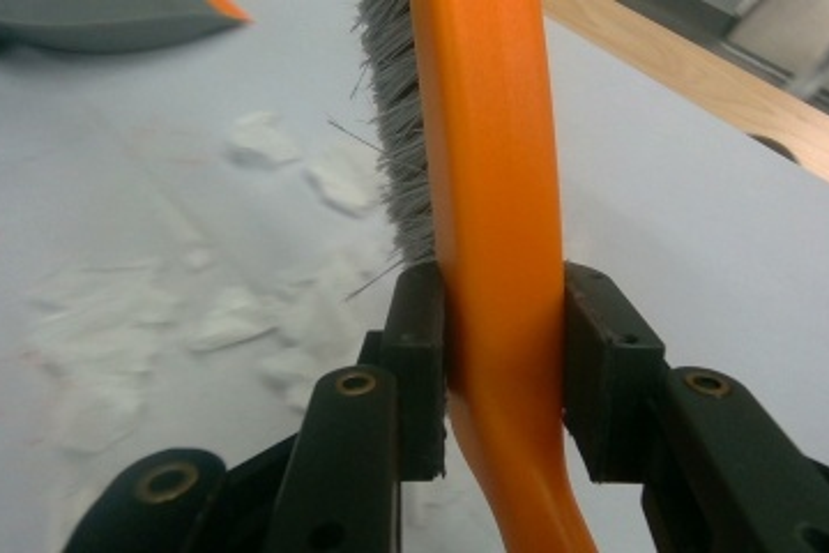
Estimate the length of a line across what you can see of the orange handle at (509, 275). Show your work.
Actual size ≈ 2.2 cm
Edge pixels: (445, 282), (562, 270)
Apparent size = sqrt((562 - 445)^2 + (282 - 270)^2) = 118 px
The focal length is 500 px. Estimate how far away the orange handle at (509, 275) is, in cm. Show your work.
Depth = focal length * actual size / apparent size = 500 * 2.2 / 118 = 9.3 cm
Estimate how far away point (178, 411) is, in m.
0.215
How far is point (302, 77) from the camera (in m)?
0.331
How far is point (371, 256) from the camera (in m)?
0.260
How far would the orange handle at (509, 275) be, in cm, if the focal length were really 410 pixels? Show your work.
Depth = focal length * actual size / apparent size = 410 * 2.2 / 118 = 7.6 cm
